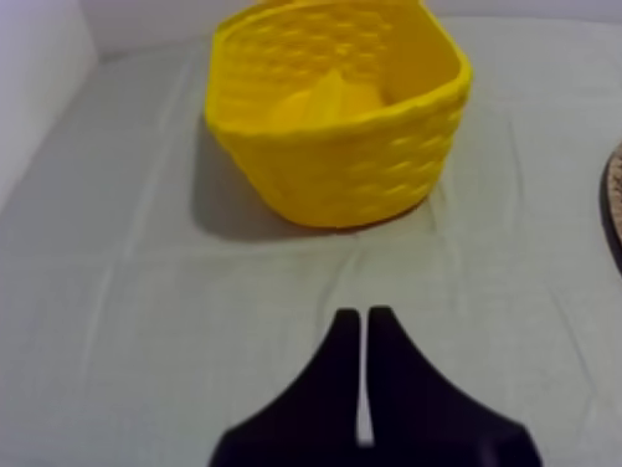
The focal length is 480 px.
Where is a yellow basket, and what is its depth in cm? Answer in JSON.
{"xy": [340, 165], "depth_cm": 31.0}
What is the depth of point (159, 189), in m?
0.444
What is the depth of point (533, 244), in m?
0.362
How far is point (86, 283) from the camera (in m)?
0.370
